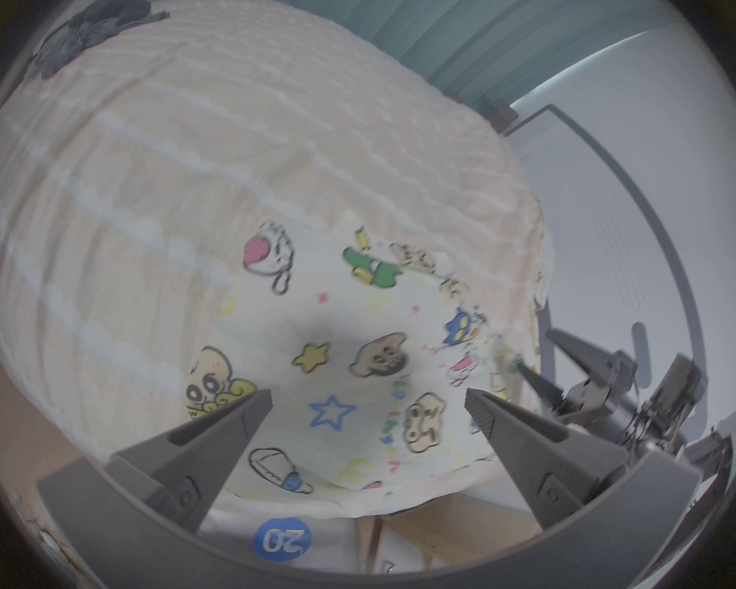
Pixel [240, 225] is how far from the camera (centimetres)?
The camera is 14 cm from pixel [240, 225].
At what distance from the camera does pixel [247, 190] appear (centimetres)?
I'd estimate 14 cm.
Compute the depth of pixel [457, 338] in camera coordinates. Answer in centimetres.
20 cm, roughly.
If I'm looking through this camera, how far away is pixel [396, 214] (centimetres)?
It's 24 cm away.
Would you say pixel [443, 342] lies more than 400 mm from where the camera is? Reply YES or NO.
NO.
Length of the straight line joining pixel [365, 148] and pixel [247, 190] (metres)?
Roughly 0.18 m.
